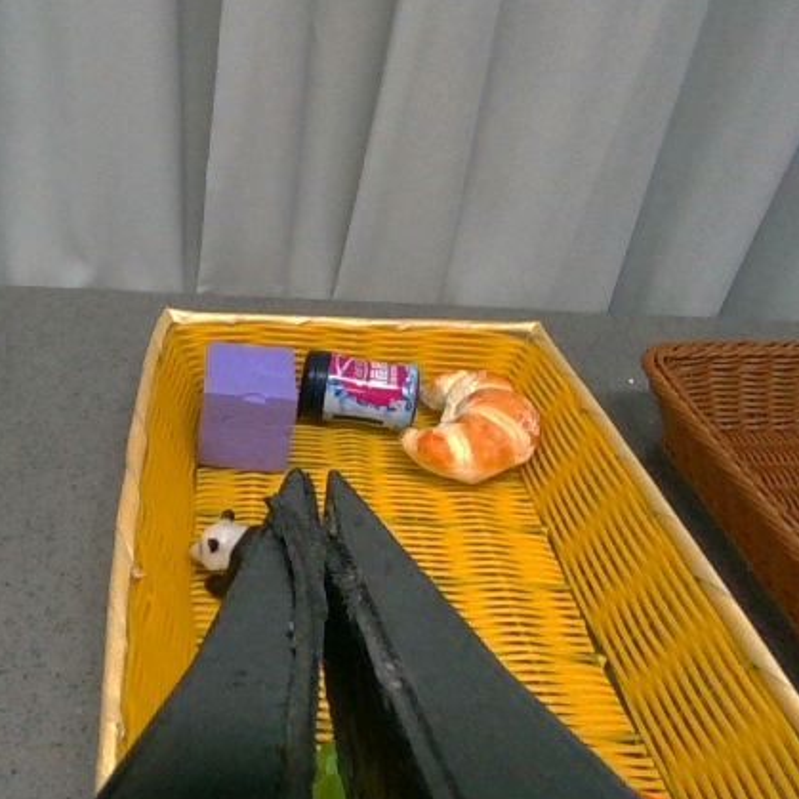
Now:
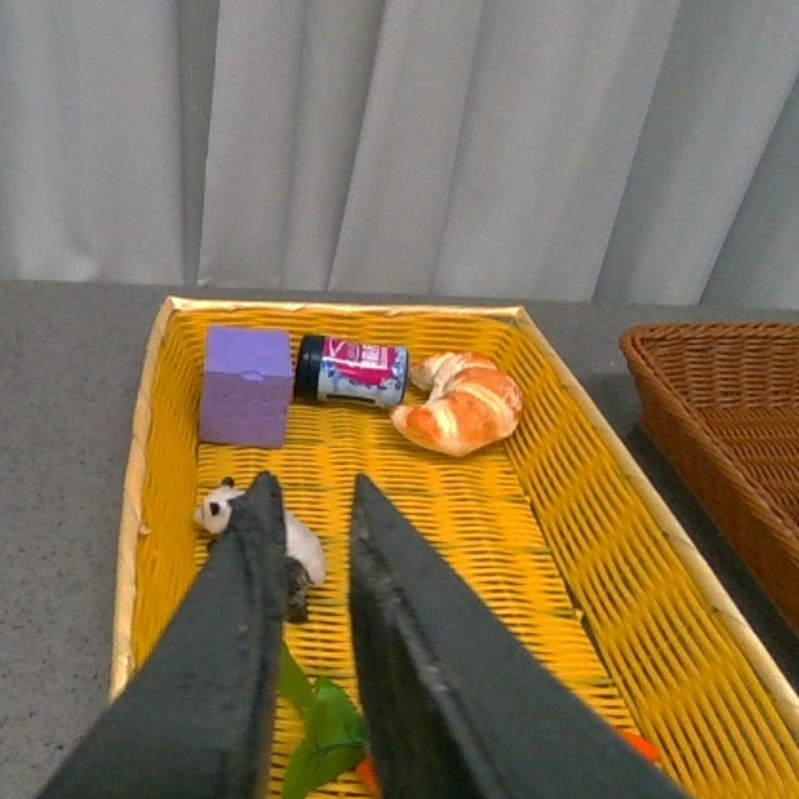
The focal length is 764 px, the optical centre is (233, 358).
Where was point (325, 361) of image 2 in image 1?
[331, 379]
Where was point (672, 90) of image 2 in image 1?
[696, 93]
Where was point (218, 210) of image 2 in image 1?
[219, 216]
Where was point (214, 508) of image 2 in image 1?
[213, 544]
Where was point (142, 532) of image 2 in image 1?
[134, 576]
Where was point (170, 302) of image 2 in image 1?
[168, 314]
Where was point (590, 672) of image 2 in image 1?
[615, 726]
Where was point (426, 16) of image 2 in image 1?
[440, 14]
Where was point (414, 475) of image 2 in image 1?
[425, 503]
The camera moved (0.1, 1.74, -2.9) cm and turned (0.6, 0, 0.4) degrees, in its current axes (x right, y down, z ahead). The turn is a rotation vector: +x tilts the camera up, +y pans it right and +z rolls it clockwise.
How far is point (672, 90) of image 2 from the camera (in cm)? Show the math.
Match in image 1: (696, 93)
Lens distortion: small
With the camera's turn undone = (696, 93) rotated by (-0.6, 0, -0.4) degrees = (693, 99)
Shift in x = 693 - 672 = 21 px
Pixels from centre = 693 - 233 = 460 px
Depth = (focal length * move right - pixels from centre * move ahead) / shift = (764 * 0.1 - 460 * (-2.9)) / 21 = (76.4 - (-1334)) / 21 = 1410.4 / 21 = 67.2 cm
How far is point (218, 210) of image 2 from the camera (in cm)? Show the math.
Match in image 1: (219, 216)
Lens distortion: small
With the camera's turn undone = (219, 216) rotated by (-0.6, 0, -0.4) degrees = (218, 224)
Shift in y = 224 - 210 = 14 px
Pixels from centre = 224 - 358 = -134 px
Depth = (focal length * move down - pixels from centre * move ahead) / shift = (764 * 1.74 - (-134) * (-2.9)) / 14 = (1329.36 - 388.6) / 14 = 940.76 / 14 = 67.2 cm
